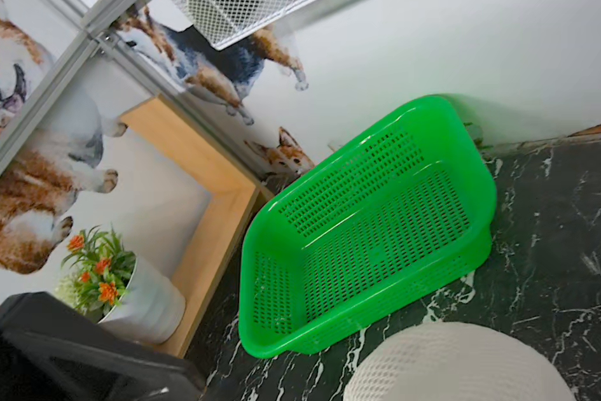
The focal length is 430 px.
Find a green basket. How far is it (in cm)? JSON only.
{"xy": [376, 228], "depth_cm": 67.0}
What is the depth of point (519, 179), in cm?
56.3
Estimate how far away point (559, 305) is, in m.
0.452
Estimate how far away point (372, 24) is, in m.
0.551
